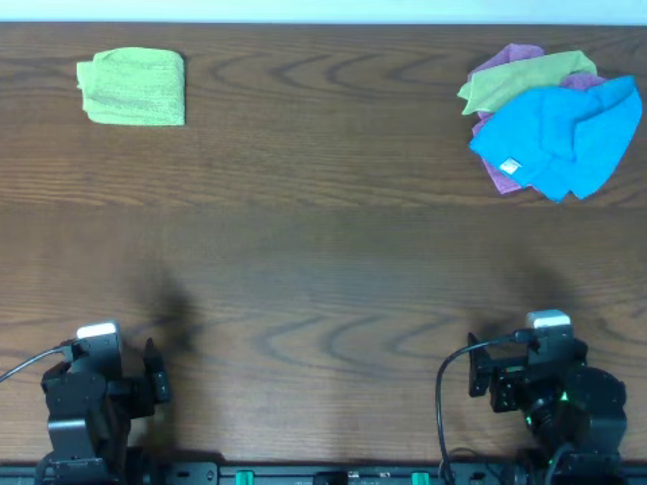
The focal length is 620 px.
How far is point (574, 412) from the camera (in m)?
0.603
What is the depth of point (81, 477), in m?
0.599
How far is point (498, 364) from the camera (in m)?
0.719
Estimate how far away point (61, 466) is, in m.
0.590
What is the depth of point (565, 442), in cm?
64.1
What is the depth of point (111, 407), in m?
0.611
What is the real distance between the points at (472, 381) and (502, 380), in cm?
4.3
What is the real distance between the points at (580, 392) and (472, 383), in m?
0.161
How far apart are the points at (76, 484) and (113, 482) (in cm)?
3.6
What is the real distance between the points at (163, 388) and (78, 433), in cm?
18.1
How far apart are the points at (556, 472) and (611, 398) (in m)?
0.095
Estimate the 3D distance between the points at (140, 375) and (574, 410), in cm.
46.6
